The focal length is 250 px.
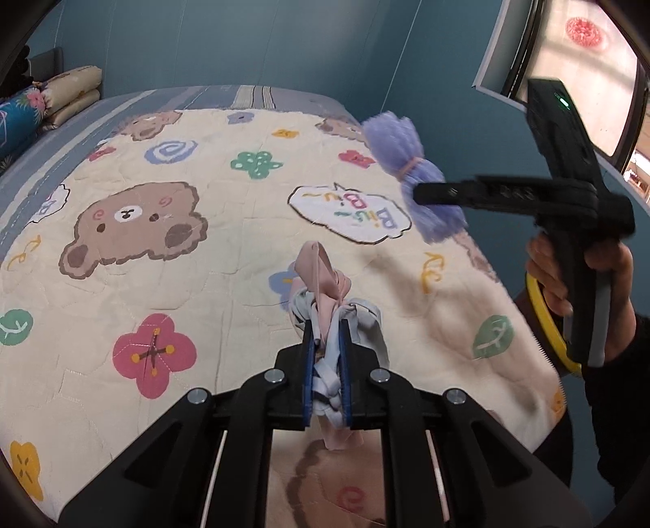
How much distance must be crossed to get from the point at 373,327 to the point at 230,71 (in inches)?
68.12

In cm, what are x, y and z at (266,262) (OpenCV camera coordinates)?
(-6.8, -0.1, 28.3)

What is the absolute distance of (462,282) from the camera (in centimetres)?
32.2

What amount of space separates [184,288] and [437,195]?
25.1 cm

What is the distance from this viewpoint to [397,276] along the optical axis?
0.31 metres

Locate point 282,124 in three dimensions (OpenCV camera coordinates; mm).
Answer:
(-112, -355, 559)

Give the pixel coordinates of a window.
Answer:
(589, 81)

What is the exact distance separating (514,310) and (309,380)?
0.39m

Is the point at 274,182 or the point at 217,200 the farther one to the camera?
the point at 274,182

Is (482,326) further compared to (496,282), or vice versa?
(496,282)

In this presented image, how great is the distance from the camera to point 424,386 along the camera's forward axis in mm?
207

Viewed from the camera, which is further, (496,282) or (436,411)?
(496,282)

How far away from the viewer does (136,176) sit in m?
0.33

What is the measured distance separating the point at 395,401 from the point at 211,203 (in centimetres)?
34.7

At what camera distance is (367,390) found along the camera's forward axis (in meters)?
0.07

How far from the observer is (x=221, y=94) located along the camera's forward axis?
3.226 ft

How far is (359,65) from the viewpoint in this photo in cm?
124.9

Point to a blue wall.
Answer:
(284,41)

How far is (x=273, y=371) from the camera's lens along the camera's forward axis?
3.10 inches

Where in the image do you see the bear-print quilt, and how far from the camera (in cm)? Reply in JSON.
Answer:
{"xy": [171, 260], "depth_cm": 24.7}
